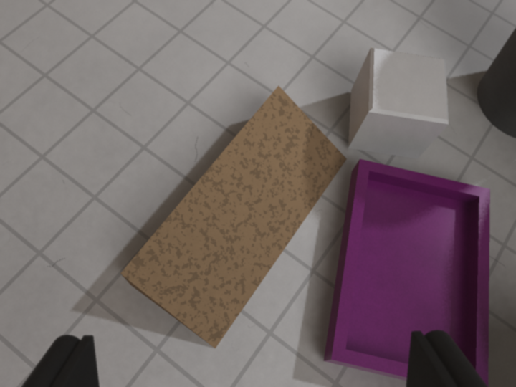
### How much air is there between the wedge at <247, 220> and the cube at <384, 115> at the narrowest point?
~0.5 centimetres

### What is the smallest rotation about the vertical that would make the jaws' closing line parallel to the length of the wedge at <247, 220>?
~55°

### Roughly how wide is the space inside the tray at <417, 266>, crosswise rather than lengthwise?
~5.5 centimetres

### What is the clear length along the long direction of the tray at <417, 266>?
~8.4 centimetres

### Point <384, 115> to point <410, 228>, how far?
~5.6 centimetres

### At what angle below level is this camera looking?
~67°

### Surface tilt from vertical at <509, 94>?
~6°

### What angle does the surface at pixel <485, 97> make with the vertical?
~6°

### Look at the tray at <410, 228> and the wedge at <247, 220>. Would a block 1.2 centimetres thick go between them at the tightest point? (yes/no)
No

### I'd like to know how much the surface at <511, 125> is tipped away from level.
~84°

